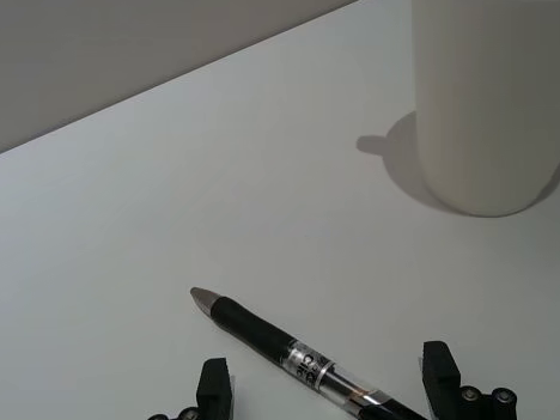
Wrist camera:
**Can you tell how far the pen seen at x=294, y=354 is from the camera (cm)? Say it as you would aloud.**
seventeen centimetres

**Can you tell how far the spot at pixel x=175, y=285 is from the camera (cm)? Say it as you would aloud.**
twenty-two centimetres

**Can you tell how far the spot at pixel x=176, y=334 is from the camera (cm)? Say it as you would aloud.**
twenty centimetres

**Can you tell how far the spot at pixel x=361, y=157 is from the camera (cm)? Say it as you would aloud.**
twenty-six centimetres

